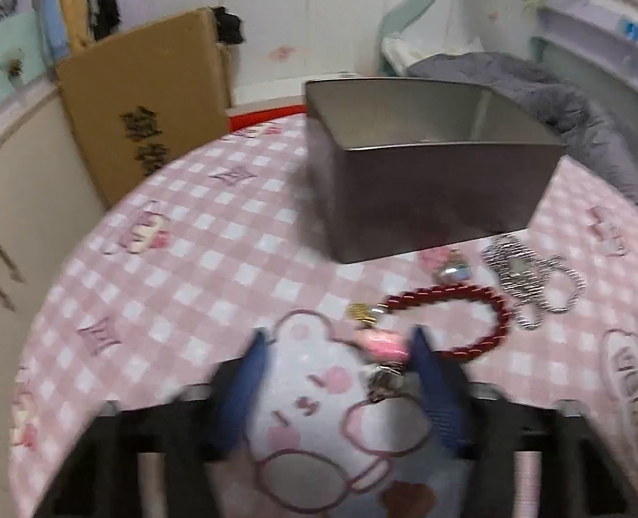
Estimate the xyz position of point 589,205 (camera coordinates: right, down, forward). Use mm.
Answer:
(242, -48, 195)

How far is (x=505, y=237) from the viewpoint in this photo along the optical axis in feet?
0.56

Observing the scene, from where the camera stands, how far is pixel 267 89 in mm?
1227

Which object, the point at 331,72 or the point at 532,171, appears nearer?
the point at 532,171

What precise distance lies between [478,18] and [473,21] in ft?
0.15

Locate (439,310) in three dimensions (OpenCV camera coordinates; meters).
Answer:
(0.058, 0.025, 0.141)

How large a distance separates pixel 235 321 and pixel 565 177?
0.31 metres

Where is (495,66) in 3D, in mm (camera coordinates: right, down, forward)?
(806, -903, 1050)

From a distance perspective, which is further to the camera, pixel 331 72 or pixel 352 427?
pixel 331 72

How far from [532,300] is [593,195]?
18.3 centimetres

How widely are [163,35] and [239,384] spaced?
803 mm

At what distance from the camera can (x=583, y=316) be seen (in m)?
0.13

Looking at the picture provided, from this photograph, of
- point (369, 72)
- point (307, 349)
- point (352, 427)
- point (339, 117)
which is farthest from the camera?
point (369, 72)

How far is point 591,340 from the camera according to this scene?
119 mm

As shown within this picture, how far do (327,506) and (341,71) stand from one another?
1649 millimetres

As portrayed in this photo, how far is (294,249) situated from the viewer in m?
0.17

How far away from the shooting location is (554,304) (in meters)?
0.14

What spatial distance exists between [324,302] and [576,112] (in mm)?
1103

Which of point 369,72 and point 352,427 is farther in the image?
point 369,72

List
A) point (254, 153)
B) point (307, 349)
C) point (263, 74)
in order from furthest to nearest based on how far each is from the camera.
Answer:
point (263, 74) → point (254, 153) → point (307, 349)

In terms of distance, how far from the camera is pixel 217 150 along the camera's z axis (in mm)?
242

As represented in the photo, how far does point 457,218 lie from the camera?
153 mm

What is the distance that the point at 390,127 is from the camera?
0.670 ft
